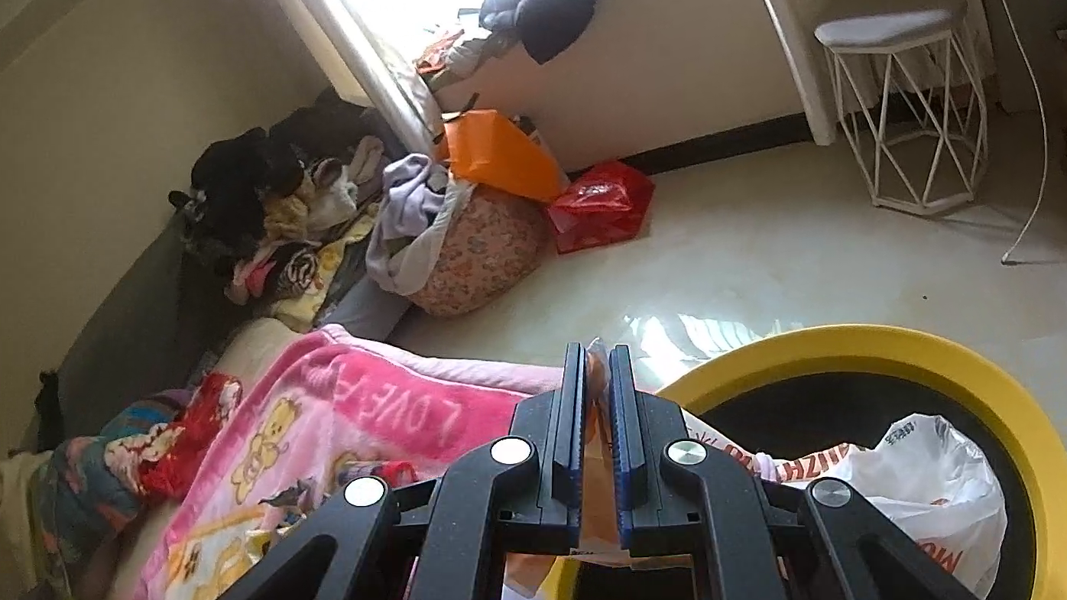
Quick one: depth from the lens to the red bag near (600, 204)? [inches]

I'd say 58.5 inches.

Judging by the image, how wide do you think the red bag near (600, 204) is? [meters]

Close to 0.359 meters.

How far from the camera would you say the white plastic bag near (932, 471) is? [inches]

Around 3.7 inches.

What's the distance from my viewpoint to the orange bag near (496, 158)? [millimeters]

I'd say 1499 millimeters.

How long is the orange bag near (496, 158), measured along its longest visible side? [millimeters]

Best guess, 421 millimeters.

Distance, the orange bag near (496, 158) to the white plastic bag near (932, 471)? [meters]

Around 1.507 meters.

